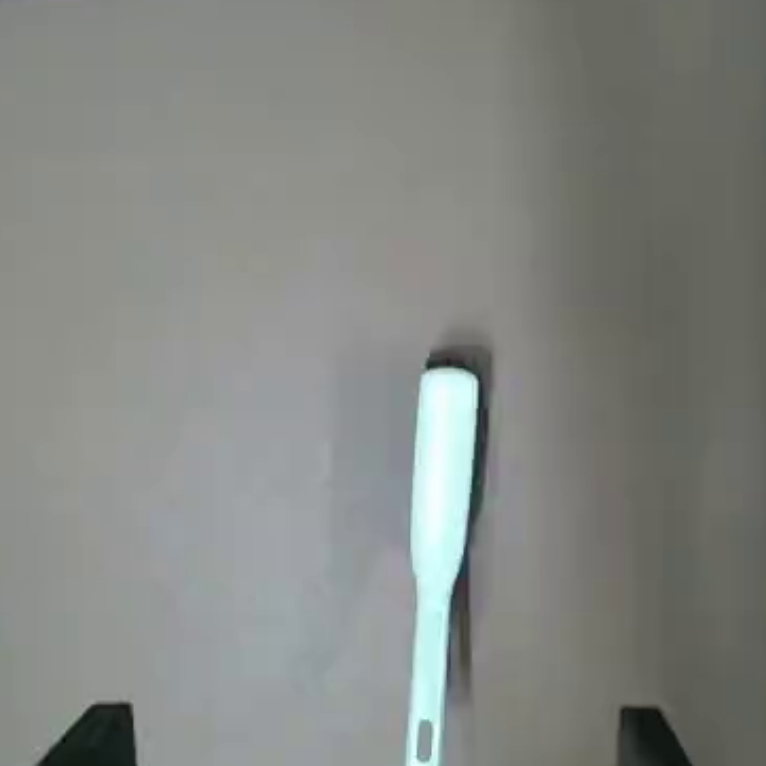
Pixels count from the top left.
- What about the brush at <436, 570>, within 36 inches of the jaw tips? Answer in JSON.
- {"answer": true}
